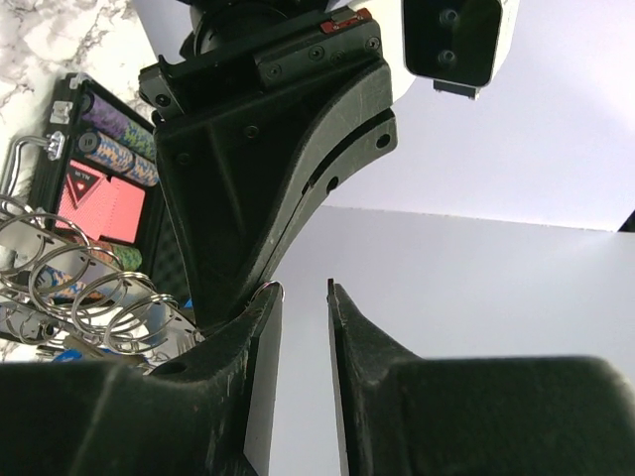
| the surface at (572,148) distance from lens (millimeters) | 704 |
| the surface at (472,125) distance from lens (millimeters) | 708 |
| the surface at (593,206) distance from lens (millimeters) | 804 |
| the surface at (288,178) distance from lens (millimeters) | 145 |
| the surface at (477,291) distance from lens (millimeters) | 796 |
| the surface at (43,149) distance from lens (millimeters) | 470 |
